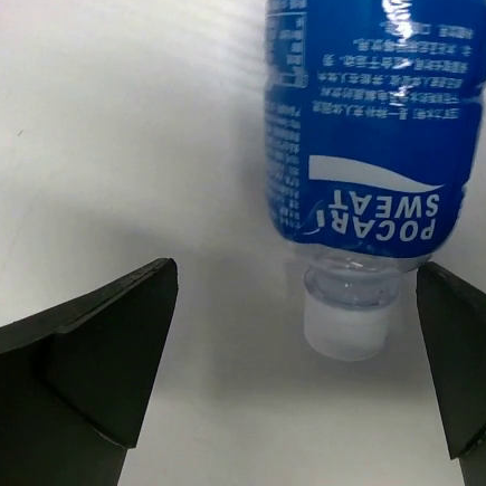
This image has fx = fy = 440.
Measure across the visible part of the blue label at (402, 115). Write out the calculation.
Real size ~ 5.7 cm
Edge pixels: (266, 93), (477, 128)
Size in pixels = sqrt((477 - 266)**2 + (128 - 93)**2) = 214 px
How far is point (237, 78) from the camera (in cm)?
15.9
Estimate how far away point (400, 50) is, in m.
0.100
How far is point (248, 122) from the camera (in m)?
0.162
